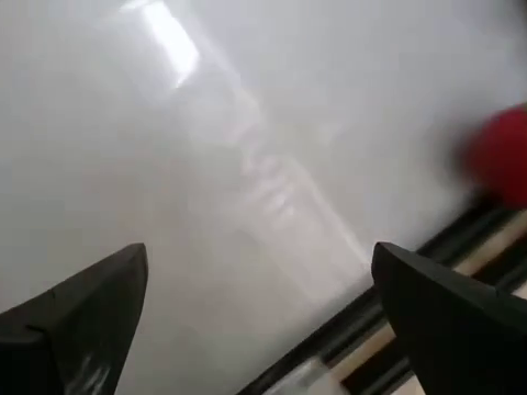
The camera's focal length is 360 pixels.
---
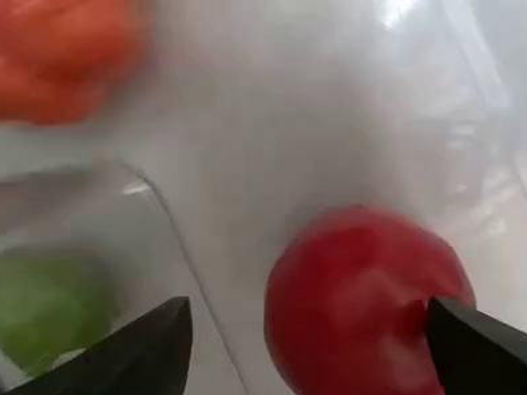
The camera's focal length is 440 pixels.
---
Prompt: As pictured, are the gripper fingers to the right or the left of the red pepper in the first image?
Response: left

